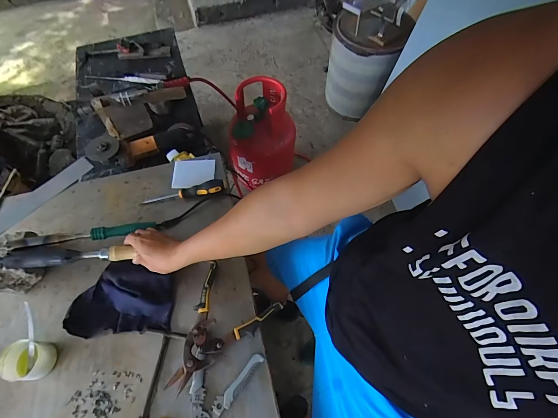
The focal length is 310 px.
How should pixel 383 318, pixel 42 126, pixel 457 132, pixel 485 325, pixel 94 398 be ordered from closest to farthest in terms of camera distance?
pixel 457 132 < pixel 485 325 < pixel 383 318 < pixel 94 398 < pixel 42 126

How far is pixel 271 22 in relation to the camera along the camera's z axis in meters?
2.429

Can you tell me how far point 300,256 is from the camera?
2.270ft

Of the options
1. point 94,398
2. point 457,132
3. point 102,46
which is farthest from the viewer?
point 102,46

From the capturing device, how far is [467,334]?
1.124 ft

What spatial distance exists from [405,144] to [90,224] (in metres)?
0.704

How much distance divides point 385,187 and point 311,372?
1.138 meters

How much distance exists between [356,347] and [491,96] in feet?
1.454

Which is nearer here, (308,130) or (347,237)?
(347,237)

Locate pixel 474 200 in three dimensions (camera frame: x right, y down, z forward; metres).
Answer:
(0.156, -0.007, 0.247)

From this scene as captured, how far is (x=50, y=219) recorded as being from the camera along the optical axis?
2.355 feet

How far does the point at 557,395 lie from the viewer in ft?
0.846

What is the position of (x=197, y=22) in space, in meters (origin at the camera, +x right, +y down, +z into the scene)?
(-0.612, -1.405, 2.329)

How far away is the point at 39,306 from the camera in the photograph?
2.067ft

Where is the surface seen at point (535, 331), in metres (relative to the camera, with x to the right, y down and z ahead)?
(0.214, 0.103, 0.258)

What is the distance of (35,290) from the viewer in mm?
642

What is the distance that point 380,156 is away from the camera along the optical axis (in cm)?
30.0

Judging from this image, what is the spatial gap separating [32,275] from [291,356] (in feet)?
3.143

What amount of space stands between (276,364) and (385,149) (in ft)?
3.848

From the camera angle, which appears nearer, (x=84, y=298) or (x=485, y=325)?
(x=485, y=325)

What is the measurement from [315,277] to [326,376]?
0.185 metres

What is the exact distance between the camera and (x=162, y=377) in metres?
0.565
